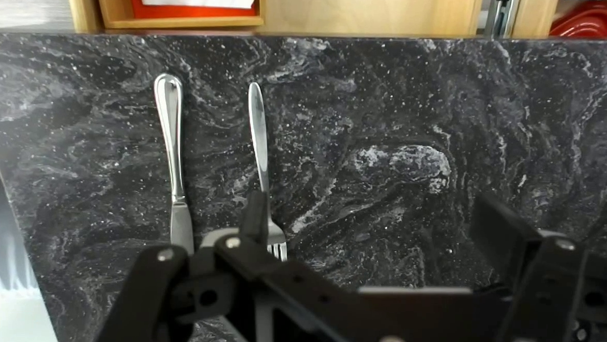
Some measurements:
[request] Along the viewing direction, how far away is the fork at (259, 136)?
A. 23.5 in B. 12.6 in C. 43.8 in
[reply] B.
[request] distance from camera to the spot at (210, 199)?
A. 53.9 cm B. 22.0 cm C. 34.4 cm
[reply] C.
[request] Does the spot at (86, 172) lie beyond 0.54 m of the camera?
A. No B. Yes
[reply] A.
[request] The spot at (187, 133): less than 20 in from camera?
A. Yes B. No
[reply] A.
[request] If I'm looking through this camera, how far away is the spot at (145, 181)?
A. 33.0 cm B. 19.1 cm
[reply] A.
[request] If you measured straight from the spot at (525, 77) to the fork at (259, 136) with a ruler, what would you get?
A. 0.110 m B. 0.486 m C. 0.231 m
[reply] C.
